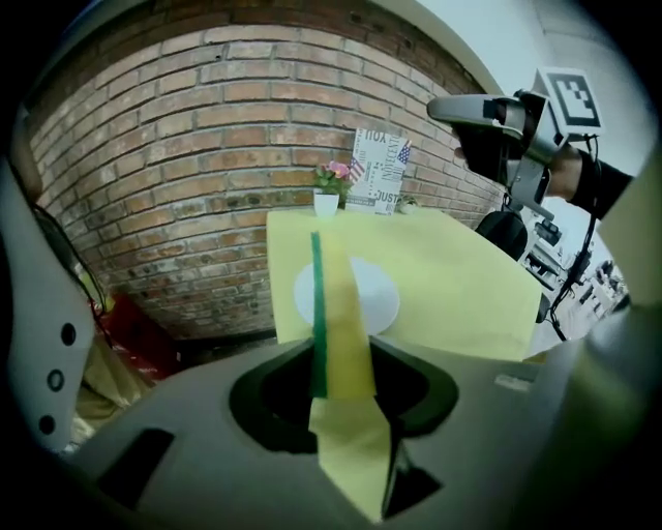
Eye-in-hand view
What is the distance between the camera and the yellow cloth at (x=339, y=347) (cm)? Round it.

9 centimeters

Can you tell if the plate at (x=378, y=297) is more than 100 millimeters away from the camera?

yes

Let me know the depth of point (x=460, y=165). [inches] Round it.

23 inches

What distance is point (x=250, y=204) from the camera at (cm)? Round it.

42 centimeters

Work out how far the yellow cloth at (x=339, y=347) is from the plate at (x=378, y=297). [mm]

146 millimeters

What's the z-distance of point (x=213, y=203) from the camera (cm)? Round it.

37 centimeters

